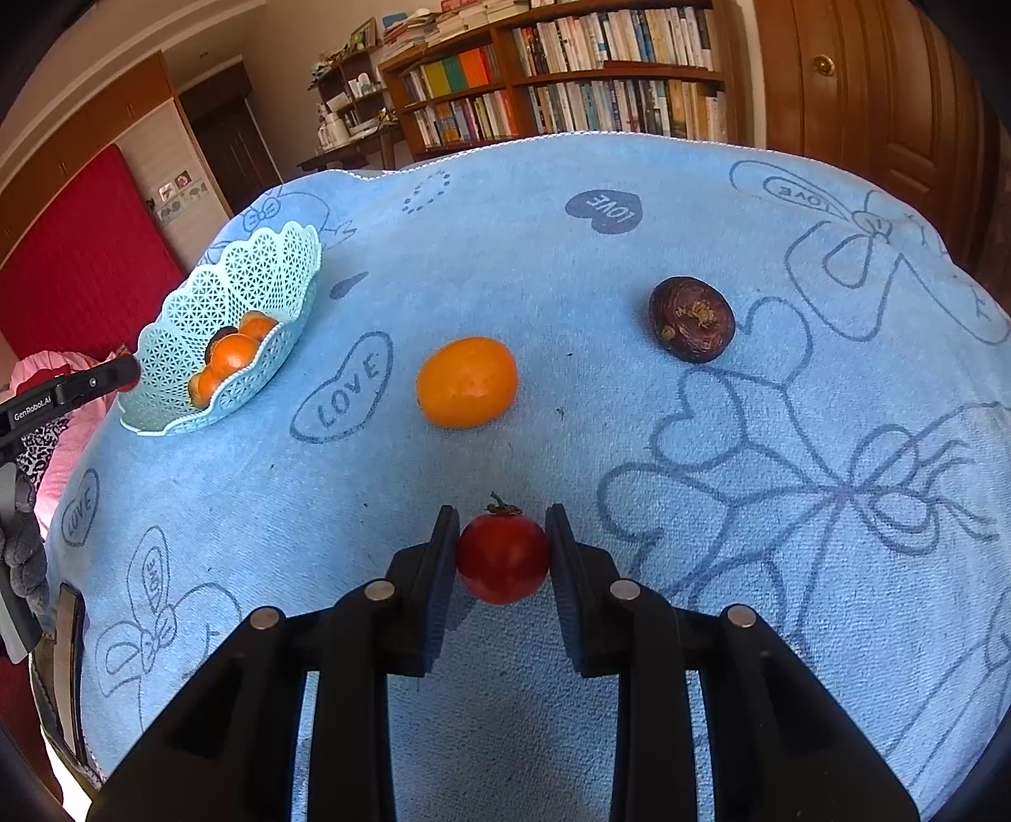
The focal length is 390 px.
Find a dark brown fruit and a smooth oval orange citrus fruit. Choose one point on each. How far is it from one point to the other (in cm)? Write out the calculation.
Dark brown fruit: at (693, 324), depth ≈ 15.4 cm
Smooth oval orange citrus fruit: at (468, 384), depth ≈ 15.5 cm
Difference across the image ≈ 10.2 cm
Depth difference = 15.5 - 15.4 = 0.1 cm
Distance = √(difference across the image² + depth difference²) = √(10.2² + 0.1²) = 10.2 cm
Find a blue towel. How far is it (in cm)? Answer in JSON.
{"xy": [823, 475], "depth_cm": 11.5}
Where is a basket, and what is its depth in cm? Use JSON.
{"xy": [268, 272], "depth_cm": 29.9}
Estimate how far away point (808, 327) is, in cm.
15.5
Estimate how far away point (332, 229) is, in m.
0.389
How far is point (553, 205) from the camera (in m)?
0.289
